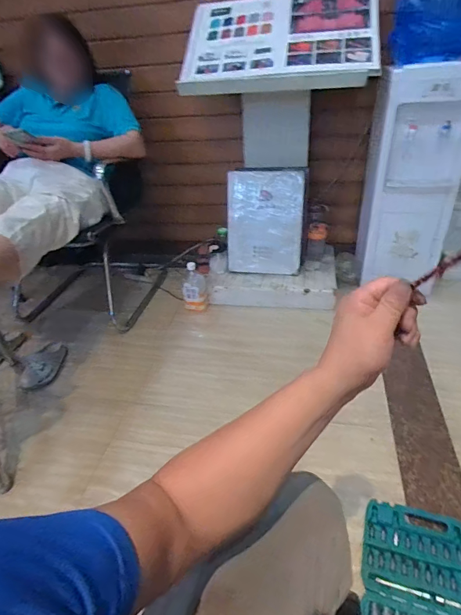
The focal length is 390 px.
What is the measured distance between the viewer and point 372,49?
1261 millimetres

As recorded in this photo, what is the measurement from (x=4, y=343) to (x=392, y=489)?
1.351 meters

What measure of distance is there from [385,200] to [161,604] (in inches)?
57.99

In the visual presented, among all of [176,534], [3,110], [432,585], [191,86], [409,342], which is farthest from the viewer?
[3,110]

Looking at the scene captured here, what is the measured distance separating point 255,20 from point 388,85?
56.2 centimetres

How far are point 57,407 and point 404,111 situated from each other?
4.931 feet

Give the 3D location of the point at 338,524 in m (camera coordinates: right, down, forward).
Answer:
(0.128, 0.257, 0.459)

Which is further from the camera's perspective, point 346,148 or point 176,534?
point 346,148

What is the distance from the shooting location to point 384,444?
1.069m

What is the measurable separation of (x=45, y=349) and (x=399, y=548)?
122.2 centimetres

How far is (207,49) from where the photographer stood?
1426 mm

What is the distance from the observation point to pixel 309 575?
1.428ft

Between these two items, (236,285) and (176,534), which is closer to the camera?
(176,534)

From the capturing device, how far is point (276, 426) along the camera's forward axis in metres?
0.386

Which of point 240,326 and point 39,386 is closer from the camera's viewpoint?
point 39,386

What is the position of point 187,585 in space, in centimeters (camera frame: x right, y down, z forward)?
(-5.1, 32.5, 45.3)

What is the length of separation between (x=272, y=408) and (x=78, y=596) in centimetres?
22.2

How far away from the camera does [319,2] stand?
141.8cm

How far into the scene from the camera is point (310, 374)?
388 mm

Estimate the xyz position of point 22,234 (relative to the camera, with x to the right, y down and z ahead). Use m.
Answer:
(-0.588, -0.206, 1.097)

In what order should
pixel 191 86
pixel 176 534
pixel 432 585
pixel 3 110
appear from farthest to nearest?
1. pixel 3 110
2. pixel 191 86
3. pixel 432 585
4. pixel 176 534

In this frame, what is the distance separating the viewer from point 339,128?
1677mm

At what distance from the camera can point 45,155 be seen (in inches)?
58.16
